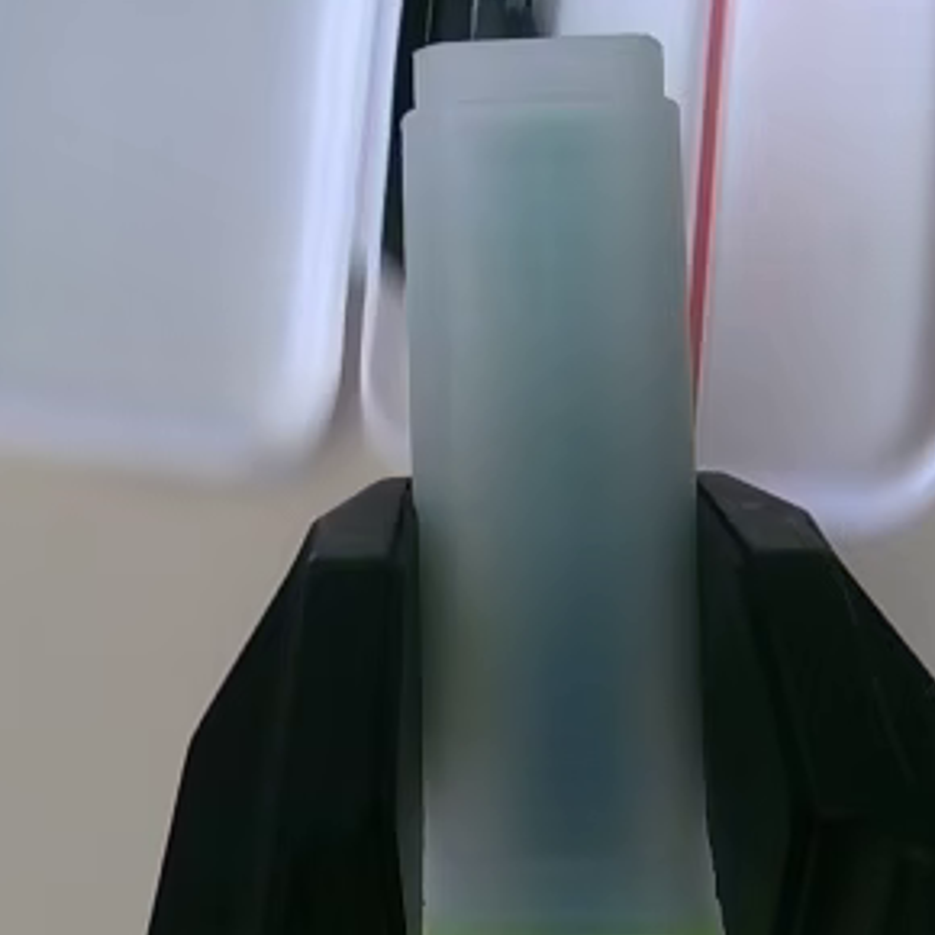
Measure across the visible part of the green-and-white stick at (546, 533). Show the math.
Actual size ≈ 2.3 cm
Edge pixels: (420, 539), (694, 527)
Apparent size = √((694 − 420)² + (539 − 527)²) = 274 px
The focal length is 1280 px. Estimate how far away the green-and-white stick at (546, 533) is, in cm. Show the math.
Depth = focal length × actual size / apparent size = 1280 × 2.3 / 274 = 10.7 cm
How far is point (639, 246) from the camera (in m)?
0.111
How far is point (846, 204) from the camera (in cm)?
17.6
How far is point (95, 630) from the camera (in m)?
0.213
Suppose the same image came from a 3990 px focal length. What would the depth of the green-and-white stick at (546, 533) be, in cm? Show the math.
Depth = focal length × actual size / apparent size = 3990 × 2.3 / 274 = 33.5 cm
